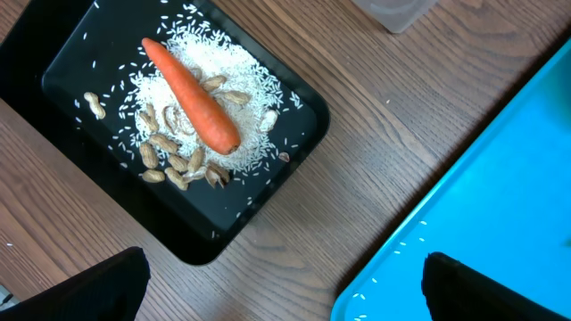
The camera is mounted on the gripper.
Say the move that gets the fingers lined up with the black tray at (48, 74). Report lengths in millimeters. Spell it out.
Two hundred thirty-nine millimetres left; twenty-four millimetres up
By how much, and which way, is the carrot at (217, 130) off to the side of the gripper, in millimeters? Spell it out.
Fifty-six millimetres left
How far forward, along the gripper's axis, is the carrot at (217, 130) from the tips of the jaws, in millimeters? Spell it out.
One hundred fifty-three millimetres
